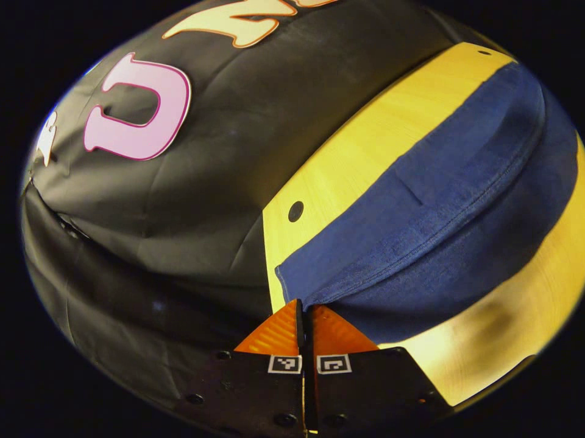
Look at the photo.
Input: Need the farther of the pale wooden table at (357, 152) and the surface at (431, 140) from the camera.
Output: pale wooden table at (357, 152)
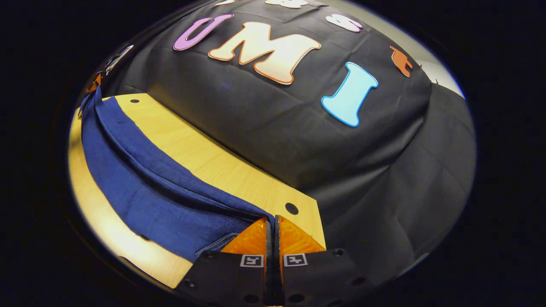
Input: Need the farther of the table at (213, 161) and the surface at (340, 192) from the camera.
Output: surface at (340, 192)
